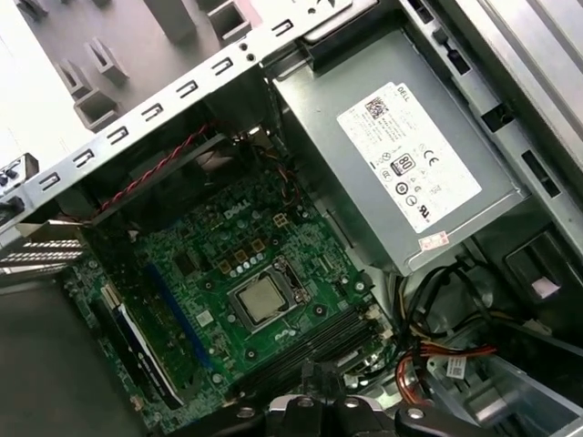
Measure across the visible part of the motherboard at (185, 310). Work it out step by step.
Actual span: about 24.9 cm
Opposite edges: (98, 340), (346, 256)
Span in pixels = sqrt((346 - 98)^2 + (340 - 256)^2) = 262 px
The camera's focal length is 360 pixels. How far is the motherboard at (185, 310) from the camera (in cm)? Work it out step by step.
Depth = focal length * actual span / span in pixels = 360 * 24.9 / 262 = 34.2 cm
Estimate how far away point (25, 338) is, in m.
0.278
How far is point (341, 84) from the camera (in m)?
0.200
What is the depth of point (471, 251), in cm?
33.8
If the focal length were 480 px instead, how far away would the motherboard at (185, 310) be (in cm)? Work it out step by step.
Depth = focal length * actual span / span in pixels = 480 * 24.9 / 262 = 45.6 cm
